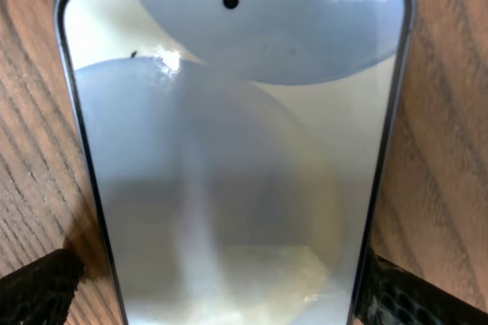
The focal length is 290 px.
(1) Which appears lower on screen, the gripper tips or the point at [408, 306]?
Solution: the point at [408, 306]
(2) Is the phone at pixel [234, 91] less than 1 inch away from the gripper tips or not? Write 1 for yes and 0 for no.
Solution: 0
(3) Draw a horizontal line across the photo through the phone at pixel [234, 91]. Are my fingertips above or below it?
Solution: below
